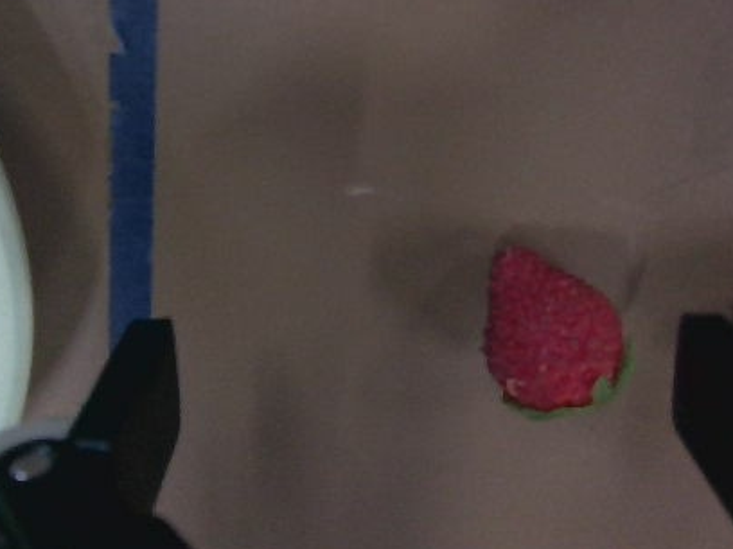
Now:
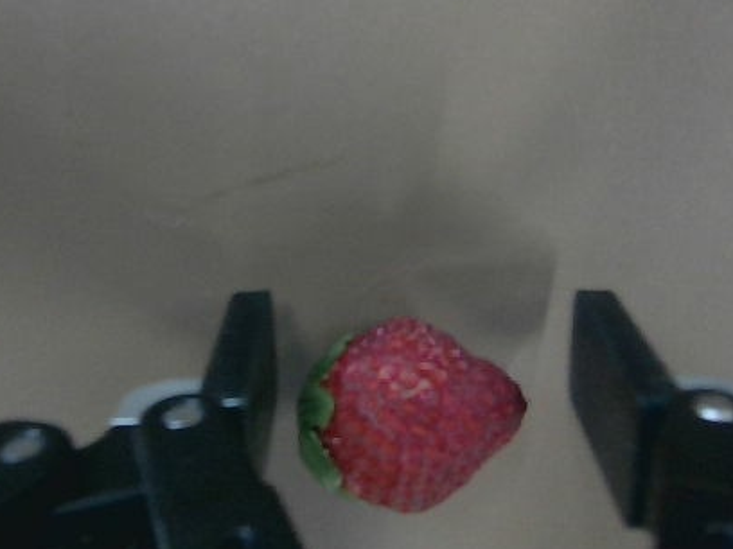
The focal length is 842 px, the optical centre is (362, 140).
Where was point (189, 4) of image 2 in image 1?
[685, 35]
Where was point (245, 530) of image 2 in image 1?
on the gripper
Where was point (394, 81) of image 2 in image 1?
out of view
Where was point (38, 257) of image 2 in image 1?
[520, 238]
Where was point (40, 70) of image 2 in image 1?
[554, 90]
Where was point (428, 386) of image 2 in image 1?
out of view
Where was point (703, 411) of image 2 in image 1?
on the gripper
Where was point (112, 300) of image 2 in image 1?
[573, 271]
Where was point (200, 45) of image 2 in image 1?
[686, 67]
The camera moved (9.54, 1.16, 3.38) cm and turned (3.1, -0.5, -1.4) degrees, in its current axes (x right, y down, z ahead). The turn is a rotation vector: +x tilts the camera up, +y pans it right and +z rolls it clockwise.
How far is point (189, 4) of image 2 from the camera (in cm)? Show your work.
Same point in image 1: (685, 35)
Lens distortion: small
With the camera's turn undone = (685, 35) rotated by (-3.1, 0.5, 1.4) degrees = (694, 89)
Disparity in x = 694 - 189 = 505 px
Pixels from centre = 694 - 362 = 332 px
Depth = (focal length × move right - pixels from centre × move ahead) / disparity = (842 × 9.54 - 332 × 3.38) / 505 = (8032.68 - 1122.16) / 505 = 6910.52 / 505 = 13.7 cm
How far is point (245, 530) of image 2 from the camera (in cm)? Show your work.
Same point in image 1: it moves with the camera, so can't triangulate
Depth by eye ≈ 8.1 cm
